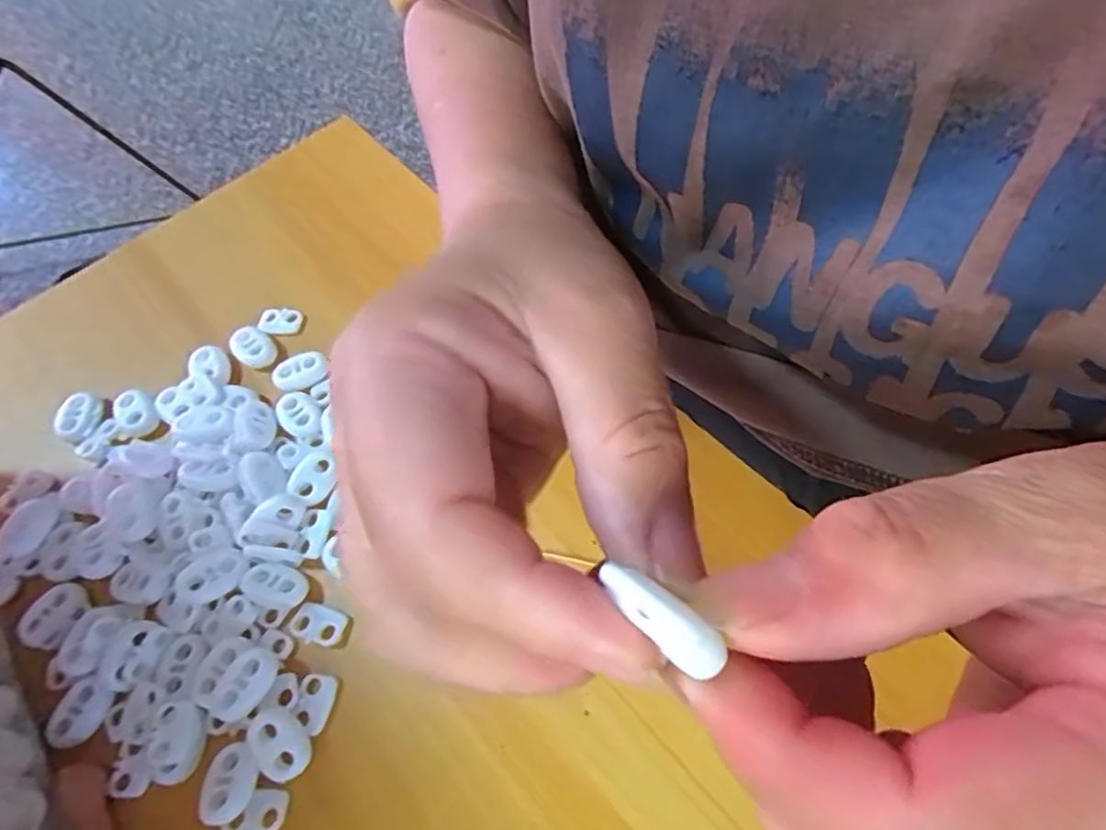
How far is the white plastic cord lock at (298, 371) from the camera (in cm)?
26.5
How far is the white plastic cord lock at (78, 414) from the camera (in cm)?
26.1
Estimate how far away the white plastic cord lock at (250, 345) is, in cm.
27.1
